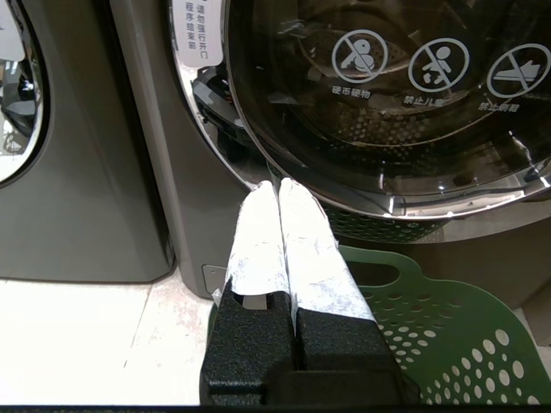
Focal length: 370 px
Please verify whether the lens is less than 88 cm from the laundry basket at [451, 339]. yes
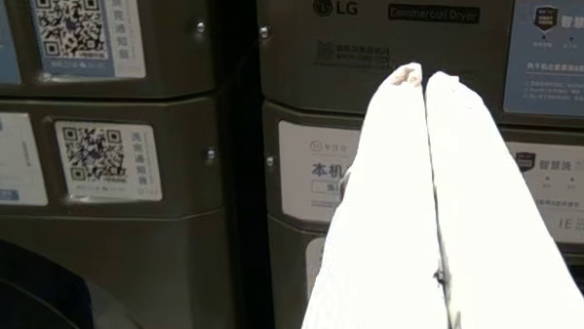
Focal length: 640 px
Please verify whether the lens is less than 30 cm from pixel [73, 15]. no
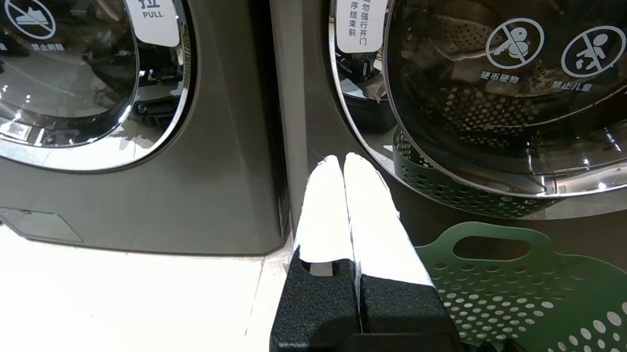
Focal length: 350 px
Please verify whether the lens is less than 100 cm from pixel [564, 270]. yes
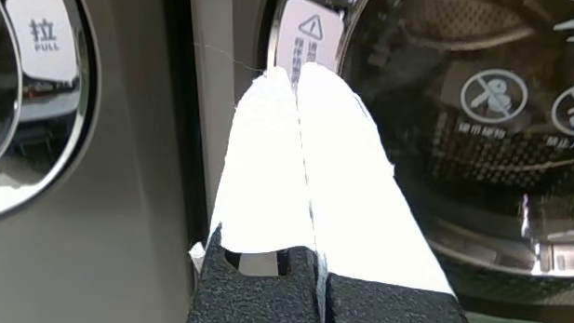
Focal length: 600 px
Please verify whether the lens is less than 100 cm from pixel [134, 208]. yes
